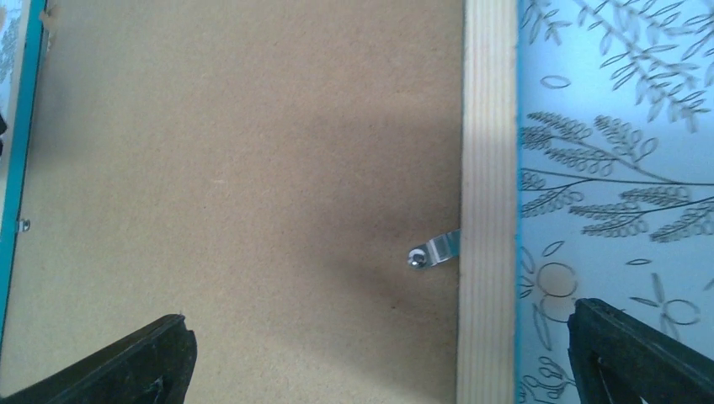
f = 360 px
The in-plane displacement between the gripper axis and the small metal clip near (437, 250) amounts to 0.9 inches right and 0.3 inches up.
For the fingertips to be even with the small metal clip near (437, 250), the arm must advance 1.1 inches.
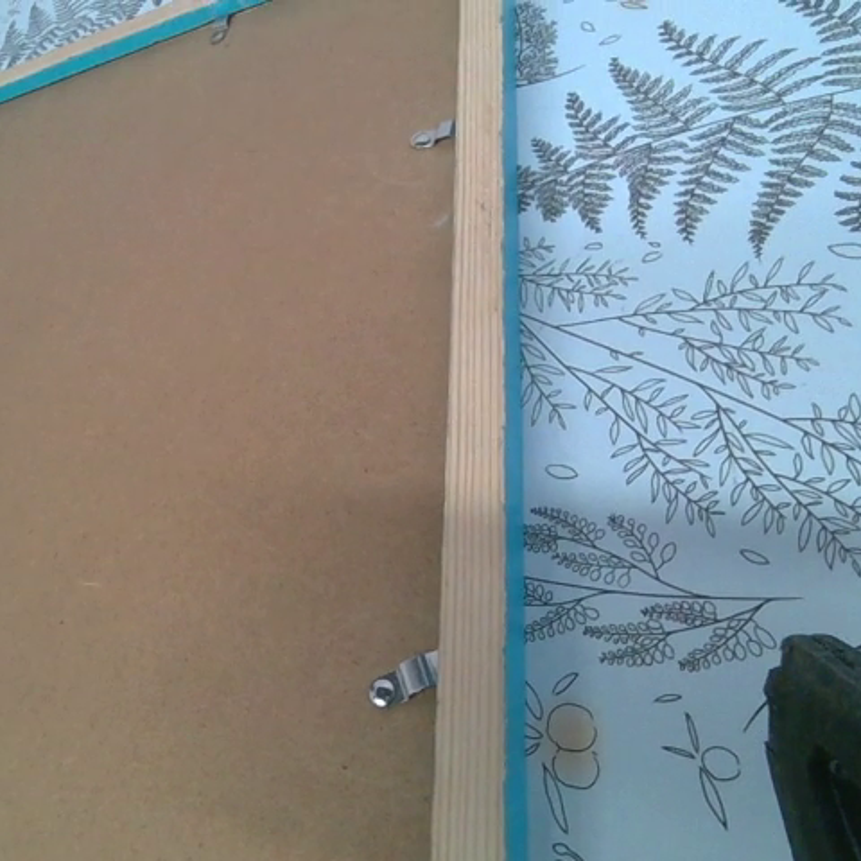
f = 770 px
For the fingertips to be even with the brown backing board near (101, 503), the arm must advance 5.5 inches.
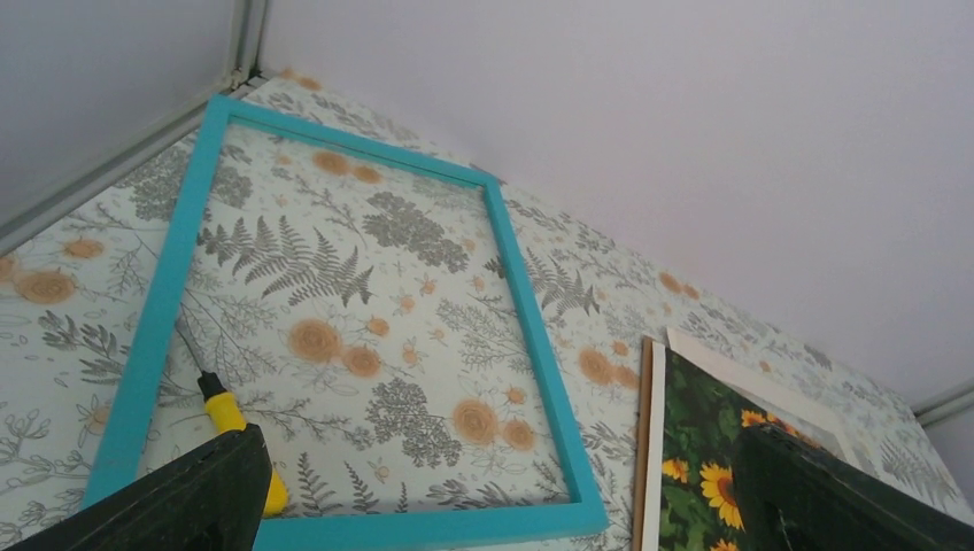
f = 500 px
For the fingertips to be even with the screwdriver near (221, 408), the arm must advance 6.8 inches.
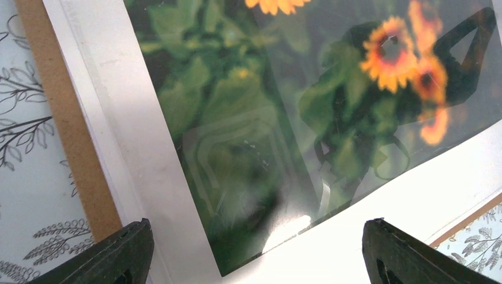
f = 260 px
For the fingertips to be even with the brown backing board near (91, 183), the arm must advance 0.2 inches.
